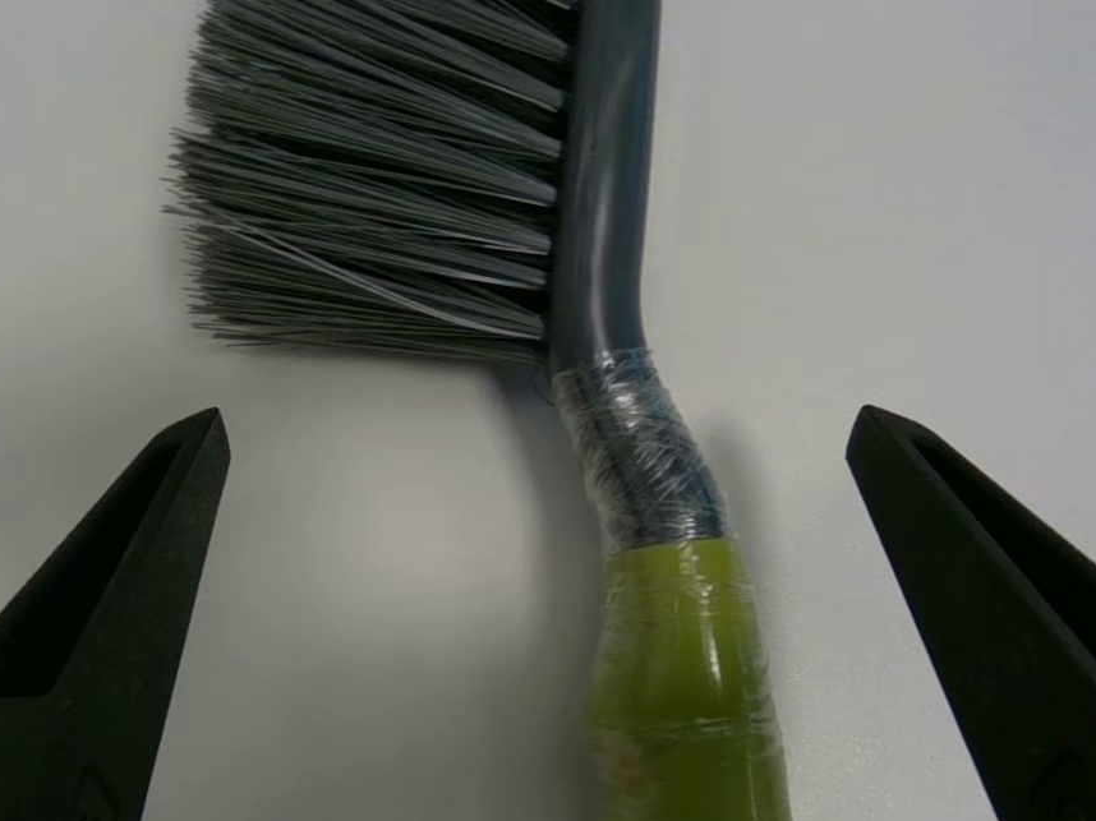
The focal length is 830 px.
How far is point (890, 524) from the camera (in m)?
0.11
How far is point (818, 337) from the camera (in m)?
0.16
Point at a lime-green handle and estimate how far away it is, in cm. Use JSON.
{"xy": [682, 716], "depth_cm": 11.4}
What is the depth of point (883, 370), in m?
0.16
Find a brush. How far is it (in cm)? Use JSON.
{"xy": [415, 138], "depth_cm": 12.7}
